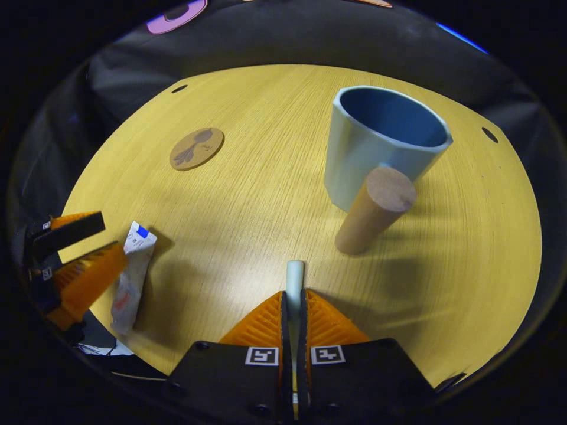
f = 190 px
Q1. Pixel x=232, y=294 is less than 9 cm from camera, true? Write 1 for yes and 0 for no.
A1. 0

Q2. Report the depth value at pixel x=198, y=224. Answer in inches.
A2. Roughly 6.9 in.

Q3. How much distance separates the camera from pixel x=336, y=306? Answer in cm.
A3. The camera is 12.8 cm from pixel x=336, y=306.

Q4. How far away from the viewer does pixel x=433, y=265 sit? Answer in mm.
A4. I'd say 127 mm.

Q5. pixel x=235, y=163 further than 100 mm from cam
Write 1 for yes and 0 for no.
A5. 1

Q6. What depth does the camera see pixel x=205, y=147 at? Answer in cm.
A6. 22.1 cm or so.

